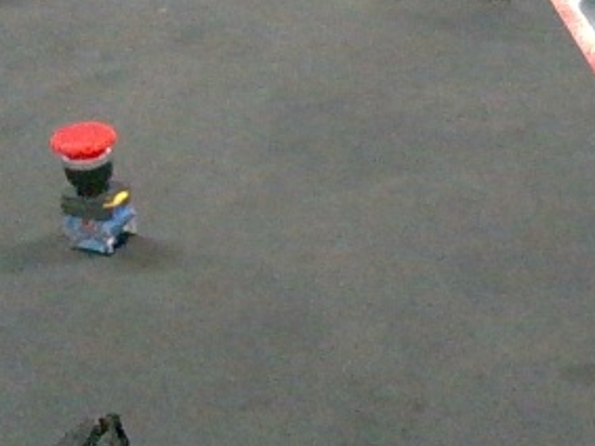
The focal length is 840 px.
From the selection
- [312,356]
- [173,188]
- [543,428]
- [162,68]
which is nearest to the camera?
[543,428]

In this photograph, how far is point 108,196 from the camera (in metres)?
0.556

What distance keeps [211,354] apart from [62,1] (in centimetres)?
79.5

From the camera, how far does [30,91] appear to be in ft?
2.823

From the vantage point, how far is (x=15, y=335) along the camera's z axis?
19.60 inches

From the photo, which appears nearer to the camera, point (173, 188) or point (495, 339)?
point (495, 339)

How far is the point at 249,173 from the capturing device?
676mm

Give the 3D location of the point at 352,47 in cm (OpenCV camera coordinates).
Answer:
(6.2, -19.6, 94.9)

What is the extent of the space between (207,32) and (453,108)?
0.349 meters

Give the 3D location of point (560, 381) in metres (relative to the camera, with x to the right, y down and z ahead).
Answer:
(0.140, 0.085, 0.438)

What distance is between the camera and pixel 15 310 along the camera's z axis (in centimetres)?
51.9

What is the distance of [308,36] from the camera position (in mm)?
990

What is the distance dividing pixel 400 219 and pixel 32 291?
25.0cm

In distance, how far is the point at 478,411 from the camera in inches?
16.57

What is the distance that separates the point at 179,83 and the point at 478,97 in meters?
0.298

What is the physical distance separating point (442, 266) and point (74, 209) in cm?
24.0

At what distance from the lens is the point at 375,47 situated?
94.7 centimetres

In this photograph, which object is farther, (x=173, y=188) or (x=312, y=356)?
(x=173, y=188)

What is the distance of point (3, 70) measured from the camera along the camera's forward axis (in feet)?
2.994

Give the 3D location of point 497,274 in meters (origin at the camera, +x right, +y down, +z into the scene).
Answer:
(0.129, 0.033, 0.533)

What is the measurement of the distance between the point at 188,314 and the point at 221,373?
0.060 m

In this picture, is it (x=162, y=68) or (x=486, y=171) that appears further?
(x=162, y=68)

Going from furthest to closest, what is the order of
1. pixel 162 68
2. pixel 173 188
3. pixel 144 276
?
1. pixel 162 68
2. pixel 173 188
3. pixel 144 276
